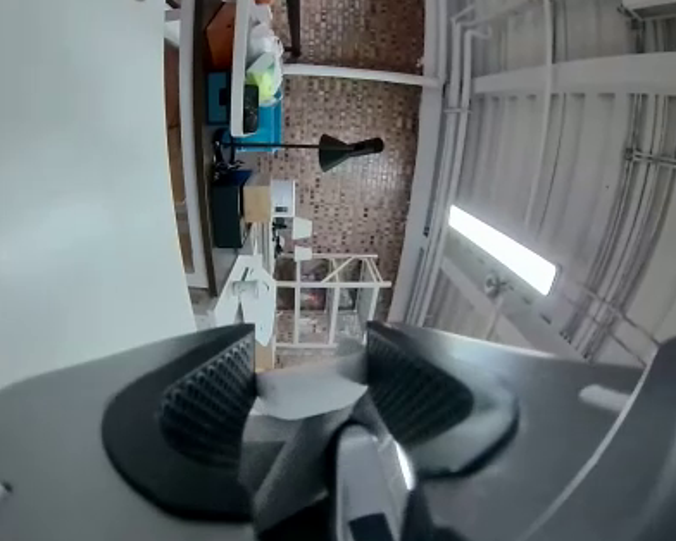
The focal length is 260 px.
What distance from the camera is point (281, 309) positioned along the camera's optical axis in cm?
347.4

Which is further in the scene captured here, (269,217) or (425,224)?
(425,224)

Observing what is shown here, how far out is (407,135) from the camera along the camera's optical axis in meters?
2.592

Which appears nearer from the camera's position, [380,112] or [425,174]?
[380,112]

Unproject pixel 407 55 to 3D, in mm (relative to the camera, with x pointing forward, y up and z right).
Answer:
(2139, 2198, 834)

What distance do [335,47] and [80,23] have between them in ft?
9.026

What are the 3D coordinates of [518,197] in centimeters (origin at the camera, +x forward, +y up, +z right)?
(208.6, 56.1, 163.1)

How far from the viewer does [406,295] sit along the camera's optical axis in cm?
371.3

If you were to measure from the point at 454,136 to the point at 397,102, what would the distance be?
70.5 centimetres

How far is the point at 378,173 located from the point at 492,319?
6.021 ft

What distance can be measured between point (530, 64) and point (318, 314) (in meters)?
3.557

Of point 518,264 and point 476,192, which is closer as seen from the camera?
point 518,264

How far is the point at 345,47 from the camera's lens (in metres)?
2.010

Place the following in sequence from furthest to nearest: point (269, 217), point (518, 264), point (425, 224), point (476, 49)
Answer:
point (425, 224) > point (476, 49) > point (518, 264) > point (269, 217)

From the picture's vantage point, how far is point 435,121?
8.282 ft

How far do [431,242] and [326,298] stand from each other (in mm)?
1465

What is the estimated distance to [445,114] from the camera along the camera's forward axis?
2.466 metres

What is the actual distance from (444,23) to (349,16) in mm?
1039

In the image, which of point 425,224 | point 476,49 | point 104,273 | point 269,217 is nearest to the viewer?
point 104,273

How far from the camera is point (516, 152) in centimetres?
199.5

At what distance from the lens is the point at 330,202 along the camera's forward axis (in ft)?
9.434

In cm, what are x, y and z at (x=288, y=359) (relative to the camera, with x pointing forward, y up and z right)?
(406.4, -139.1, -72.5)

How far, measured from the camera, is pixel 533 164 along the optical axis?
1.844 meters
